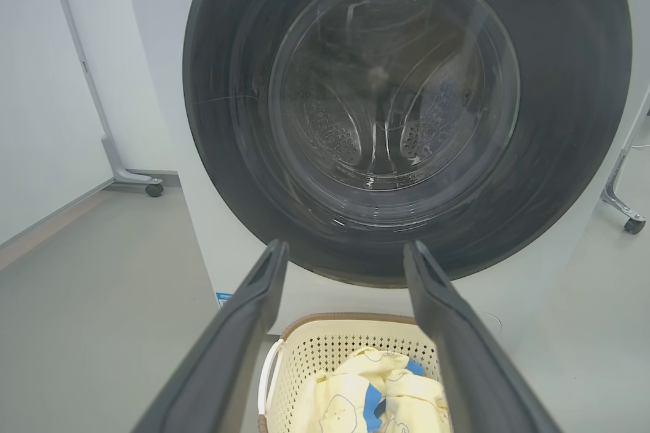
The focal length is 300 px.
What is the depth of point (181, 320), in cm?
65.9
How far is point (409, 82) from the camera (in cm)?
38.6
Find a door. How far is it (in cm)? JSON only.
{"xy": [567, 113], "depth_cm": 31.9}
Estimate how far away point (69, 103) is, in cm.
92.5
